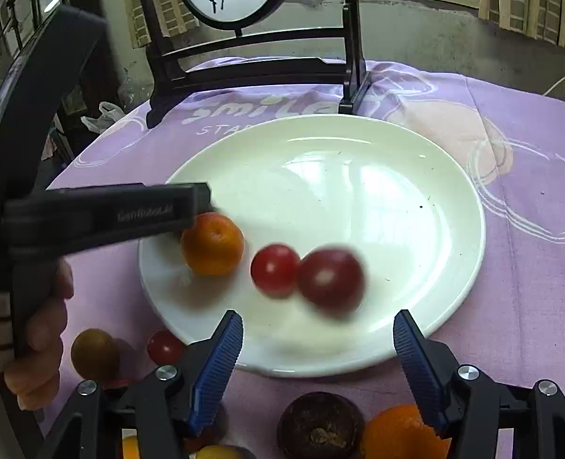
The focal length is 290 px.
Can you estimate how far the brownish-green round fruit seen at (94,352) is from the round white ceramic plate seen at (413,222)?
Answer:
247 mm
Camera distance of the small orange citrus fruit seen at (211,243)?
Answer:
185 mm
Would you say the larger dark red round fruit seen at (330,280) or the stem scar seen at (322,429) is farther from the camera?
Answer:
the larger dark red round fruit
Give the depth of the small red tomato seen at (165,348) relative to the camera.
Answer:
155 mm
